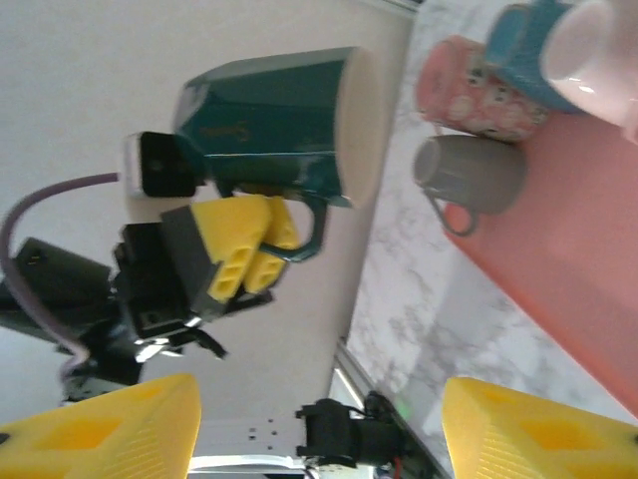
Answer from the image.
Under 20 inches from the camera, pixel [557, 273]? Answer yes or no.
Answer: yes
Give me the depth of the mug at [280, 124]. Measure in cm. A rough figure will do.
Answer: 20 centimeters
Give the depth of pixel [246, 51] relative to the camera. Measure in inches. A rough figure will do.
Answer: 30 inches
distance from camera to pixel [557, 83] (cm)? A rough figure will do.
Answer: 27 centimeters
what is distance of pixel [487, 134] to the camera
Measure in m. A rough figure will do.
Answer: 0.42 meters
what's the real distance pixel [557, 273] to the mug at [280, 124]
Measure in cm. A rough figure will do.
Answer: 30 centimeters
